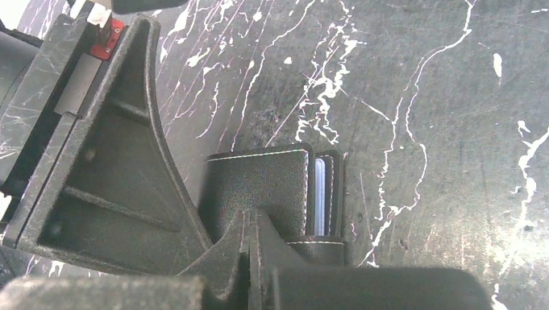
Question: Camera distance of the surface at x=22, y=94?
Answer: Approximately 117 millimetres.

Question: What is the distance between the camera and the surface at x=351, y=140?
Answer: The camera is 168 millimetres from the surface at x=351, y=140.

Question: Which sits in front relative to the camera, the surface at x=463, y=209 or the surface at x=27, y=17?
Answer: The surface at x=463, y=209, I think.

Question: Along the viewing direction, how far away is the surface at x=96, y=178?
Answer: Its depth is about 128 millimetres.

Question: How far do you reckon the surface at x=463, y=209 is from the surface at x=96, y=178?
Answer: 139 millimetres

